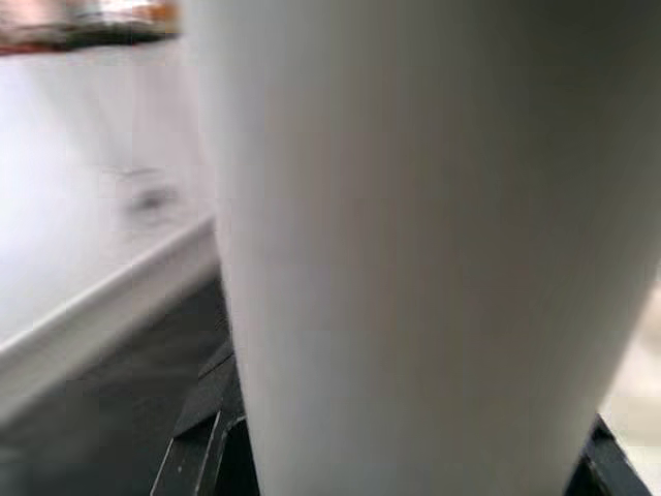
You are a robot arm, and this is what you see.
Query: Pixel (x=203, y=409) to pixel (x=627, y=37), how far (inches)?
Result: 2.7
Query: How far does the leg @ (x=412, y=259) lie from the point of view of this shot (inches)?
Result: 1.7
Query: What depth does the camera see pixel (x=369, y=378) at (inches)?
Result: 2.0
